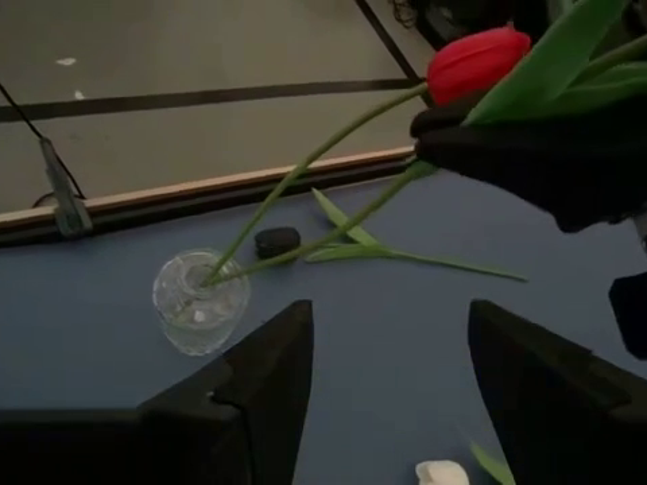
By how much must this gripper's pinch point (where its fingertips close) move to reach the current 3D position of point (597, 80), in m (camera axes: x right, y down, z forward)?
(0.079, -0.078, 0.039)

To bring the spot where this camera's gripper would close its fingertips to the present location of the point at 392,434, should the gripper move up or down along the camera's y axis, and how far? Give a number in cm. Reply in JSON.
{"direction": "down", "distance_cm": 15.1}

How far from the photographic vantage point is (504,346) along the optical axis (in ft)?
0.272

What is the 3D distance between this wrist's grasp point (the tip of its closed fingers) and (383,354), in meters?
0.326

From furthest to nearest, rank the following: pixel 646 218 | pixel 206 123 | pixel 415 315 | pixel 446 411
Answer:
pixel 206 123
pixel 415 315
pixel 446 411
pixel 646 218

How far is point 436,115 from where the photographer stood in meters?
0.159

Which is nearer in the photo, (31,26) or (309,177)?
(309,177)

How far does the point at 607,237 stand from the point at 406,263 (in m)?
0.343

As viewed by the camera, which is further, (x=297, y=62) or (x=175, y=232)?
(x=297, y=62)

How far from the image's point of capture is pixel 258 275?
1.412 feet

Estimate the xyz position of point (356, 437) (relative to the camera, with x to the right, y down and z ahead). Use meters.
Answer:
(0.029, 0.168, 0.373)

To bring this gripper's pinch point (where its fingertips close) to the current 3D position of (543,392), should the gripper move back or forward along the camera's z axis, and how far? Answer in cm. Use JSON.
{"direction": "back", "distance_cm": 3.9}

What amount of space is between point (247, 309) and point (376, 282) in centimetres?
13.9

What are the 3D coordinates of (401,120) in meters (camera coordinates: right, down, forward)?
(0.359, -0.562, 1.996)

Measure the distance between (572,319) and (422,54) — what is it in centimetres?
219.9

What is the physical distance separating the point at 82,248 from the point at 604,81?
15.88 inches

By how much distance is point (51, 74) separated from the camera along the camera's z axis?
1.601 m

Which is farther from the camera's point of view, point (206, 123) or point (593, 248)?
point (206, 123)

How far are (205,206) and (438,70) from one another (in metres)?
0.309

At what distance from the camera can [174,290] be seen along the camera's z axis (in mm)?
316

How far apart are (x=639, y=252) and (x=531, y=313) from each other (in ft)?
0.847

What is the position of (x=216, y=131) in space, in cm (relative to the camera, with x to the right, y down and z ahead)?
(-39.9, -41.7, 167.3)

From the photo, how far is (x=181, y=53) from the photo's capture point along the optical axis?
1.849 m

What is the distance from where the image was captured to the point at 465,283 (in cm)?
49.2

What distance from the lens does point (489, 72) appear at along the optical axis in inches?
7.06

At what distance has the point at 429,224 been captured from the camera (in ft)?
1.725

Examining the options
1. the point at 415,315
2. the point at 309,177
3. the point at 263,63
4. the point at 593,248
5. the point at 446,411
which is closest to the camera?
the point at 446,411
